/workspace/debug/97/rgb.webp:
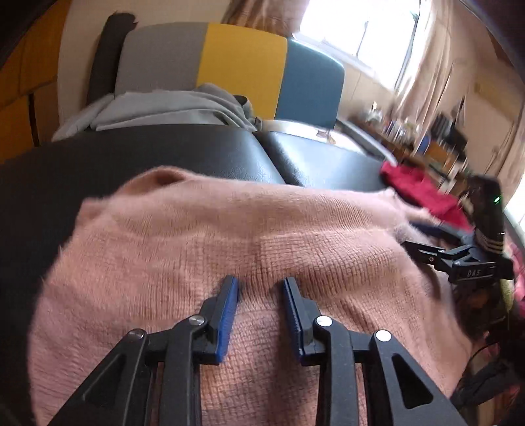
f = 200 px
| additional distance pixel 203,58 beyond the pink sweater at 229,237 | 46.4 centimeters |
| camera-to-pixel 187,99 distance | 54.8 centimeters |
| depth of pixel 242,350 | 8.3 centimeters |
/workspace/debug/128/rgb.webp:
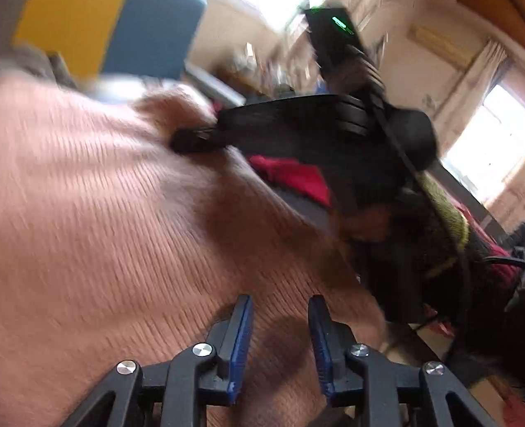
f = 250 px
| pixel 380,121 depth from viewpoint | 11.0 centimeters |
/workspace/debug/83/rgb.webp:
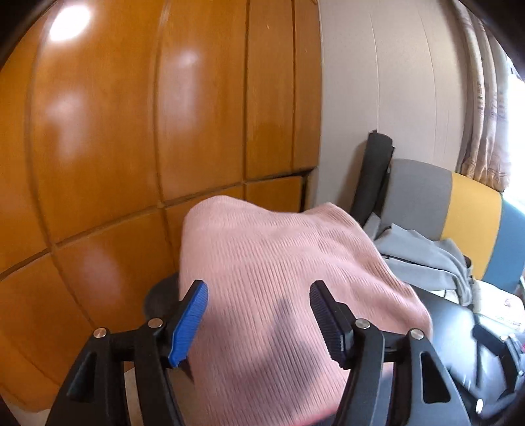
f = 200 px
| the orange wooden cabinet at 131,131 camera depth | 42.1 centimeters |
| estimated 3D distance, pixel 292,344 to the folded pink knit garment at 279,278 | 5.2 centimeters |
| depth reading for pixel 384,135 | 97.3 centimeters |
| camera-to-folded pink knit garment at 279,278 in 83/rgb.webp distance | 14.5 centimeters |
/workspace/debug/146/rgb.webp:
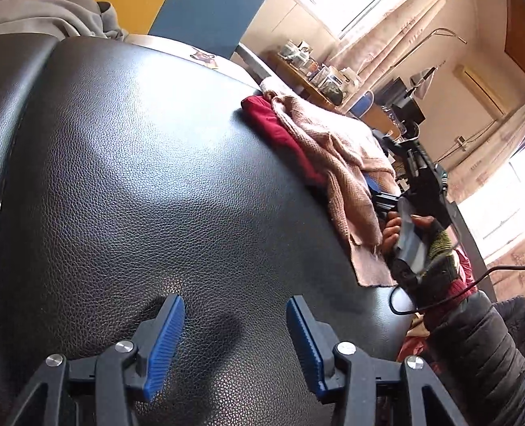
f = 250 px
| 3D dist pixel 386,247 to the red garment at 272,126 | 21.9 centimeters |
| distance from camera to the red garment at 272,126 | 32.8 centimeters |
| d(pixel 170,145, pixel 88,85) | 11.7 centimeters |
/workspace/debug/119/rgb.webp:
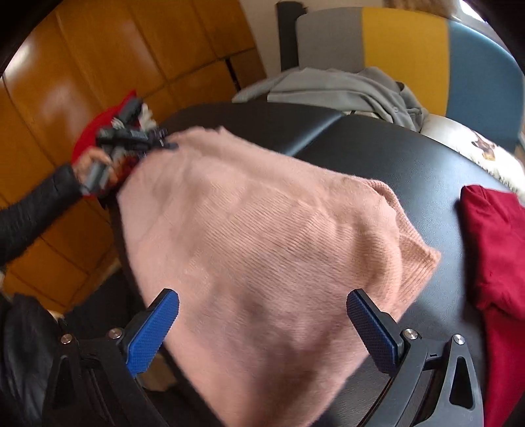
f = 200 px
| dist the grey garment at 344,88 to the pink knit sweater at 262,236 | 69.2 centimeters |
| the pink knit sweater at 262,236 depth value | 19.3 centimeters |
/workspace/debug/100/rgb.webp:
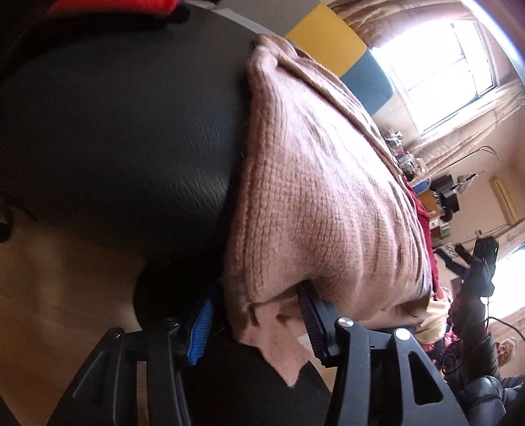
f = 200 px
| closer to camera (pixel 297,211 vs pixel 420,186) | pixel 297,211 |
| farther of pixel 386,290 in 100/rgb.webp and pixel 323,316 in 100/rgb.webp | pixel 386,290 in 100/rgb.webp |
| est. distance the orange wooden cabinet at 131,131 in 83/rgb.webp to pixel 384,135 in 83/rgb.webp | 128.2 centimeters |
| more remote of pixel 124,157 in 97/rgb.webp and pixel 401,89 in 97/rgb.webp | pixel 401,89 in 97/rgb.webp |
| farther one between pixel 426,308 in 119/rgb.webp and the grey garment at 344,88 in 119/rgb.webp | the grey garment at 344,88 in 119/rgb.webp |
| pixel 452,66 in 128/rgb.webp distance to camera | 207.8 centimeters |
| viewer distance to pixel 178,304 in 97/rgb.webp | 9.2 centimeters |
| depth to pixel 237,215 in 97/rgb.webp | 14.0 centimeters |
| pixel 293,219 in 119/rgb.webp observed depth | 18.9 centimeters |
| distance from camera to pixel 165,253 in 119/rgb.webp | 23.3 centimeters |
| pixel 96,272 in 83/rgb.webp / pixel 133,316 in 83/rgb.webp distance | 22.3 centimeters |
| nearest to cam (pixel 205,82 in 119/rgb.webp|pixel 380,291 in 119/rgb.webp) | pixel 380,291 in 119/rgb.webp |
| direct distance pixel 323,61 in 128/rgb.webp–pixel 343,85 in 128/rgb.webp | 2.2 centimeters |
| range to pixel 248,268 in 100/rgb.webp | 7.9 centimeters |
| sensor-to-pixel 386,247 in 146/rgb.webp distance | 27.8 centimeters |
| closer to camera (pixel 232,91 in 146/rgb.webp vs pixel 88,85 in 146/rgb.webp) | pixel 88,85 in 146/rgb.webp |
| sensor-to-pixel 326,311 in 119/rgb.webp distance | 14.3 centimeters |
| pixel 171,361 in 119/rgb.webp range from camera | 17.3 centimeters |
